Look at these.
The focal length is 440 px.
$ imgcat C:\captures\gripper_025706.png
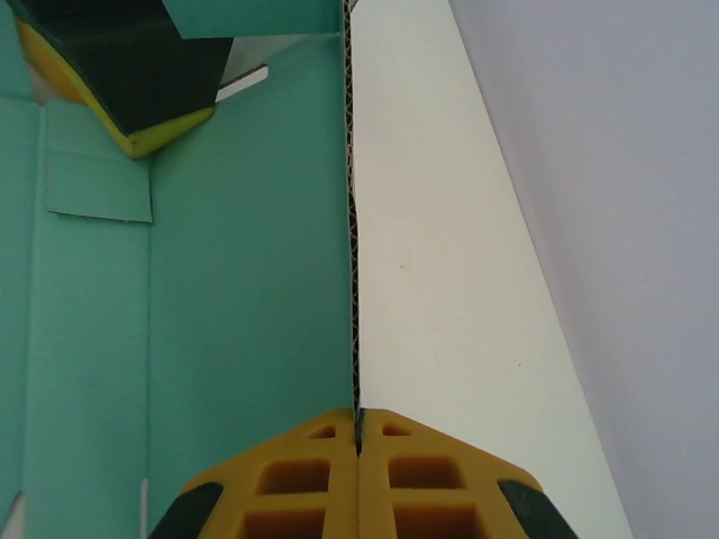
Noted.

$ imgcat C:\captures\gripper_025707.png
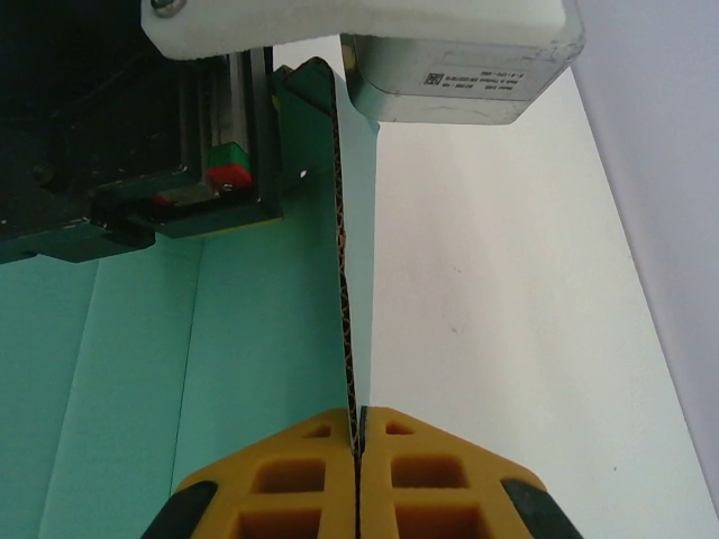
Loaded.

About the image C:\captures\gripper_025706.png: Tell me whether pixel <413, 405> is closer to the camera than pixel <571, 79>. yes
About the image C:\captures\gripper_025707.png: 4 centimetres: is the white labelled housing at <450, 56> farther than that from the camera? yes
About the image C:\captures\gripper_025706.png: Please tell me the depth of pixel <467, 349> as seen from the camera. 35.2 centimetres
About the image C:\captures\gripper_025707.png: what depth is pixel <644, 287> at 40.6 centimetres
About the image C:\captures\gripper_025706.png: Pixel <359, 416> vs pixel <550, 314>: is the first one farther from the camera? no
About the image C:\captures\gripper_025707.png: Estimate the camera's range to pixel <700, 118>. 38.0 centimetres
